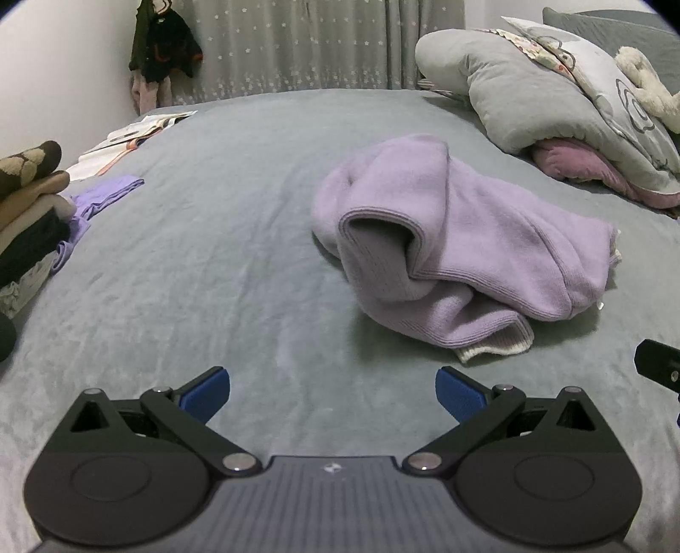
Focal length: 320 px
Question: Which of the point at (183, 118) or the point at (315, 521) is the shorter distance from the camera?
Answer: the point at (315, 521)

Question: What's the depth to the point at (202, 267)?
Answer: 30.4 cm

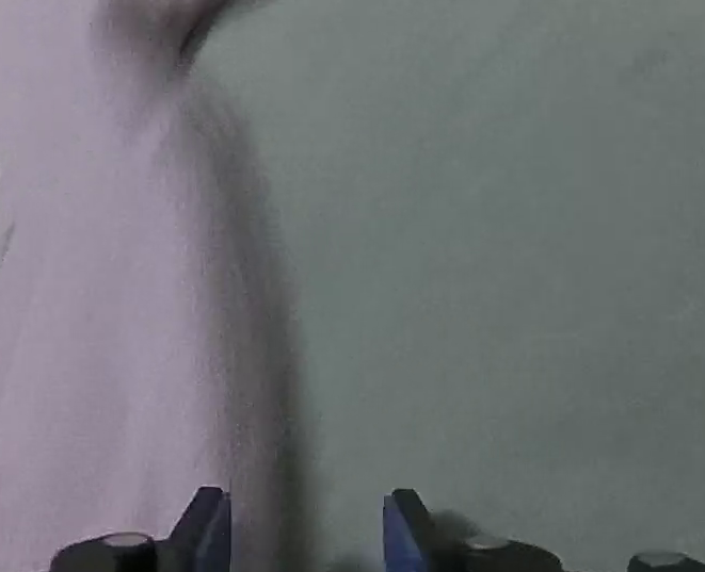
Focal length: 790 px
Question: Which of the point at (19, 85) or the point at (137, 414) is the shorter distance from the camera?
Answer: the point at (137, 414)

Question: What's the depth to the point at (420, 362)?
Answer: 18.3 cm

